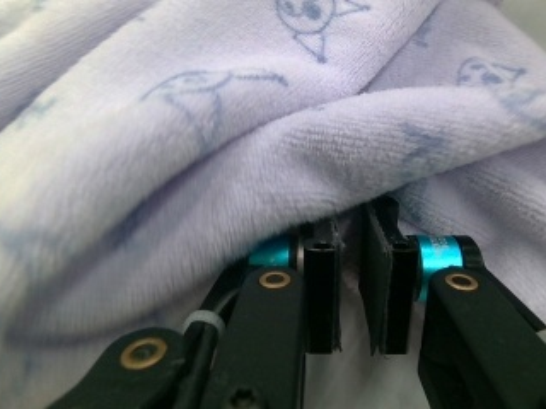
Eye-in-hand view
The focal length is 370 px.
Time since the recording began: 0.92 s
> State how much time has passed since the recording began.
0.92 s
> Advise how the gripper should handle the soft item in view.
Pinch a raised fold gently between the jaws and lift slowly so the fabric doesn't snag or slip.
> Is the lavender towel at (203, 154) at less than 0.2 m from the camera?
Yes
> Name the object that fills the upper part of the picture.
A pale lavender cloth
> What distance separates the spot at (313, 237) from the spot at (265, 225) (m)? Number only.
0.011
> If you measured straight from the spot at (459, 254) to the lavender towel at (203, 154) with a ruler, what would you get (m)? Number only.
0.060
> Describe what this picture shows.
A black robotic gripper with bright blue fittings is positioned at a rumpled pale lavender cloth with blue line drawings on it.
